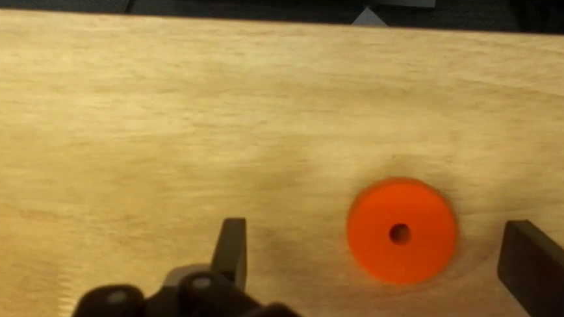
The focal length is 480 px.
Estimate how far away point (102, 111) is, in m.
0.177
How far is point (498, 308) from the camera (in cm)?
17.5
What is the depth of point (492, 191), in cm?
16.8
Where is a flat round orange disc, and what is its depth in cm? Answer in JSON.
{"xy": [401, 256], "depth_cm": 16.5}
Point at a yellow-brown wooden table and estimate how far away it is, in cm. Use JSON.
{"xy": [80, 139], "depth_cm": 18.0}
